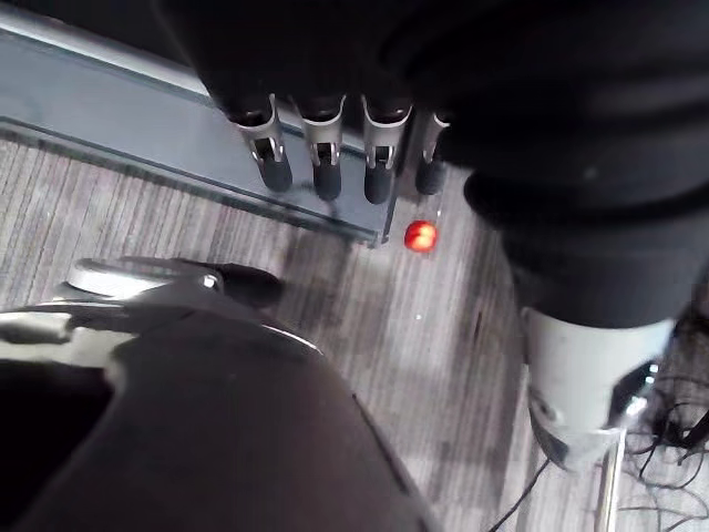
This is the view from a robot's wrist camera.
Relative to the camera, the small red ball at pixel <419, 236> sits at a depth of 54.6 centimetres.
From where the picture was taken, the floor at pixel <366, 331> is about 56.2 centimetres away.
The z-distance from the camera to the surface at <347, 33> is 6.2 centimetres.
